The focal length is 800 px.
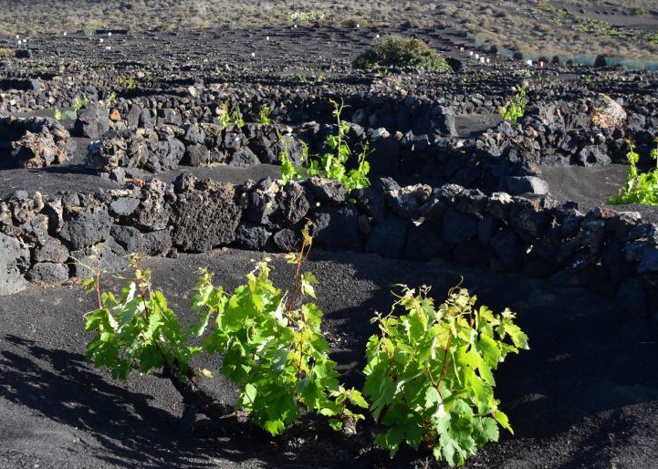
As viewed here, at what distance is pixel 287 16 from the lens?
56.1 metres

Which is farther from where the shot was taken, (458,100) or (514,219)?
(458,100)

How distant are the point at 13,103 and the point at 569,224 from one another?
48.1 ft

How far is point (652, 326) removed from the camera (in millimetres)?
5893

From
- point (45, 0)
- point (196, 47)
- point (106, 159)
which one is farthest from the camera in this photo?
point (45, 0)

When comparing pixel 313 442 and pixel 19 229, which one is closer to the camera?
pixel 313 442

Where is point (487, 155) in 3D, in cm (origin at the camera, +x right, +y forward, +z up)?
(267, 1326, 133)

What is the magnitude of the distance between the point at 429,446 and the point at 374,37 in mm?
41438

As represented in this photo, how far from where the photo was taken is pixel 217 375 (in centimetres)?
605

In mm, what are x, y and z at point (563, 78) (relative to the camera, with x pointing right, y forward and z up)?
(8443, 28152, 5629)

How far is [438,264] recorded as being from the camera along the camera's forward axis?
25.1 feet

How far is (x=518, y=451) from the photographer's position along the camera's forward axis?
4.83 metres

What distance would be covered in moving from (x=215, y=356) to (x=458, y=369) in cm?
263

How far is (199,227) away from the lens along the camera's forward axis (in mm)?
7888

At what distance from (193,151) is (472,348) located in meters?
10.4

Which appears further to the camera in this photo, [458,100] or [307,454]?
[458,100]

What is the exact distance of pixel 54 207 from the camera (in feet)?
22.9

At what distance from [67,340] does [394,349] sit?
273 centimetres

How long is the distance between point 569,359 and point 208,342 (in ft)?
8.75

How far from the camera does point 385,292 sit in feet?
23.7

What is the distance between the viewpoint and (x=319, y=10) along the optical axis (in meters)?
59.5

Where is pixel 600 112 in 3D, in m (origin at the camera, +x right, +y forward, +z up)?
(6.06, 17.44, 2.71)

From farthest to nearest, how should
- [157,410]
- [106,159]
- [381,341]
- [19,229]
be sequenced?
[106,159] > [19,229] > [157,410] > [381,341]
